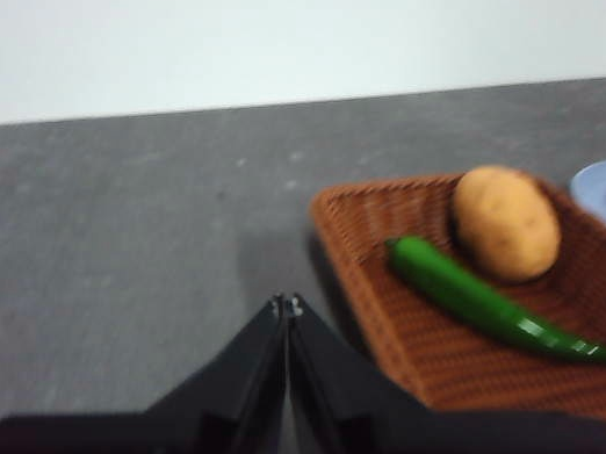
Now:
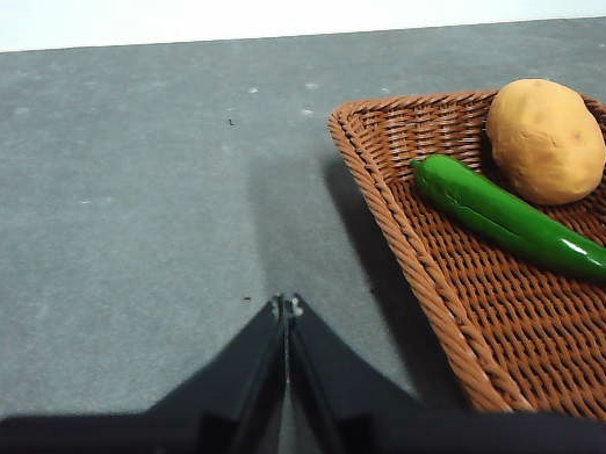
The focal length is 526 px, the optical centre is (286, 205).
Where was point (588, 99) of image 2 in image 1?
[542, 182]
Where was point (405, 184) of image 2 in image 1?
[380, 261]
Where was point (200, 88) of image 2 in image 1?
[191, 161]
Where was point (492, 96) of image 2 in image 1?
[456, 181]
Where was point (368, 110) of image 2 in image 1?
[346, 195]
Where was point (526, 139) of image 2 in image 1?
[485, 226]
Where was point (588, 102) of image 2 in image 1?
[542, 186]
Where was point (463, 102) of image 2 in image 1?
[431, 187]
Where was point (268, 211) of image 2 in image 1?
[256, 289]
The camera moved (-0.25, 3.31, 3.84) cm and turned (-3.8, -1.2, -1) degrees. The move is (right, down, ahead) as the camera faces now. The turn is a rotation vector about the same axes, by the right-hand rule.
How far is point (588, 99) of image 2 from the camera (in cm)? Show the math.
Same point in image 1: (542, 182)
Lens distortion: small
Without the rotation = (542, 182) rotated by (3.8, 1.2, 1) degrees = (558, 151)
Disparity in y = 151 − 99 = 52 px
Pixels from centre = 151 − 205 = -54 px
Depth = (focal length × move down − pixels from centre × move ahead) ÷ disparity = (526 × 3.31 − (-54) × 3.84) ÷ 52 = (1741.06 − (-207.36)) ÷ 52 = 1948.42 ÷ 52 = 37.5 cm
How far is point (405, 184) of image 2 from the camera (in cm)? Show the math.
Same point in image 1: (380, 261)
Lens distortion: small
Without the rotation = (380, 261) rotated by (3.8, 1.2, 1) degrees = (390, 228)
Disparity in y = 228 − 184 = 44 px
Pixels from centre = 228 − 205 = 23 px
Depth = (focal length × move down − pixels from centre × move ahead) ÷ disparity = (526 × 3.31 − 23 × 3.84) ÷ 44 = (1741.06 − 88.32) ÷ 44 = 1652.74 ÷ 44 = 37.6 cm
